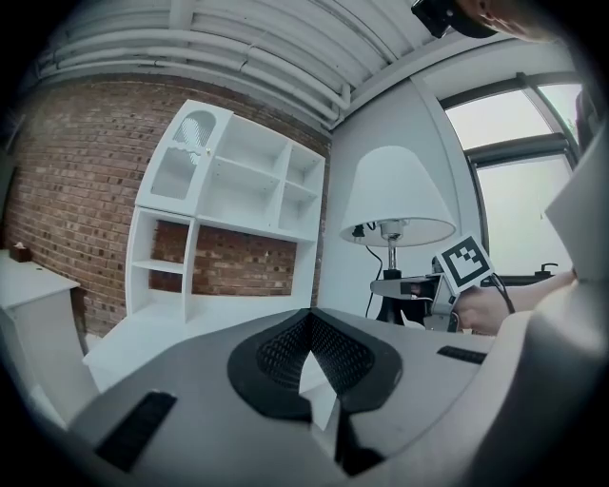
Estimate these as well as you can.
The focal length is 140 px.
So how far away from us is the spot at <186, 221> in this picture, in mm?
Maybe 577 mm.

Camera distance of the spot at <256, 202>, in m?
0.933 m, roughly.

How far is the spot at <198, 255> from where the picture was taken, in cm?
About 77.8 cm.

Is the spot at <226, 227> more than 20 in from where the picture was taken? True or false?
True.

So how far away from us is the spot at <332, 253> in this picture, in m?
1.232 m, roughly.

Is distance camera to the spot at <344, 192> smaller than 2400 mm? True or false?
True.

